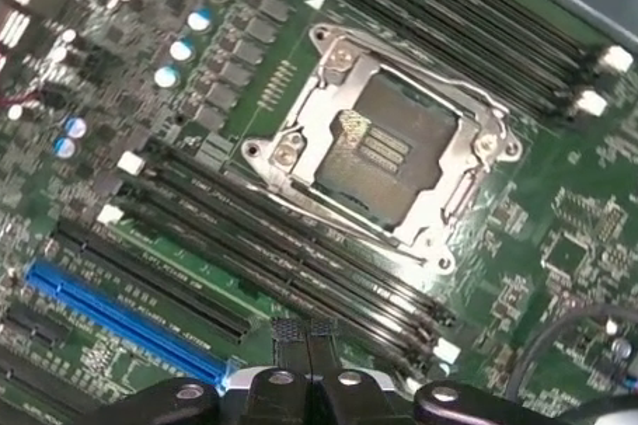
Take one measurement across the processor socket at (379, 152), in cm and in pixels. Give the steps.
Real size ≈ 7.5 cm
Edges: (343, 227), (420, 67)
Size in the image = sqrt((420 - 343)^2 + (227 - 67)^2) = 178 px
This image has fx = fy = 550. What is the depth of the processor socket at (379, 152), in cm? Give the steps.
Depth = focal length * real size / size in the image = 550 * 7.5 / 178 = 23.2 cm
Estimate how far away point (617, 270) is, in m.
0.238
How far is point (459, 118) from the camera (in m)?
0.229
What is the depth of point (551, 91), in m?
0.229
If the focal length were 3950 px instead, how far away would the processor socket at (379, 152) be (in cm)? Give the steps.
Depth = focal length * real size / size in the image = 3950 * 7.5 / 178 = 166.4 cm
